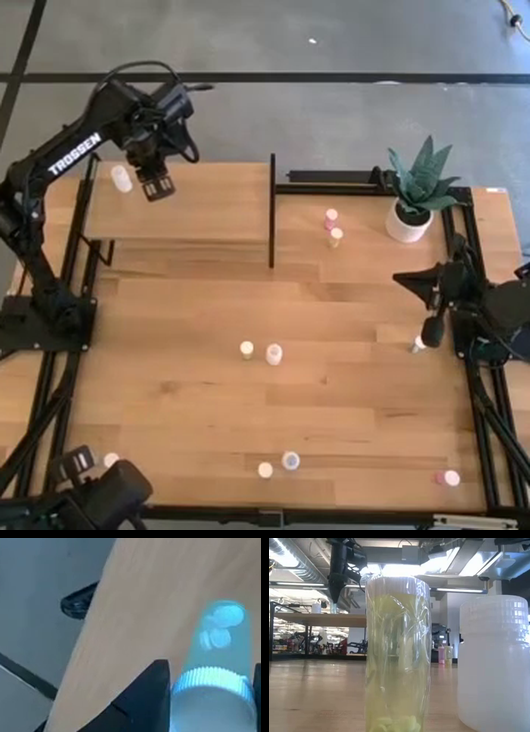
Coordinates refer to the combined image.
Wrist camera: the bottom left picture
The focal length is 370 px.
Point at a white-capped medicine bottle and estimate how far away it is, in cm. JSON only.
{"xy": [214, 695], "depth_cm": 9.2}
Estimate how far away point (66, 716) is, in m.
0.226
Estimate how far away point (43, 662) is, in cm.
152.9
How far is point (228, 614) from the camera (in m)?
0.145
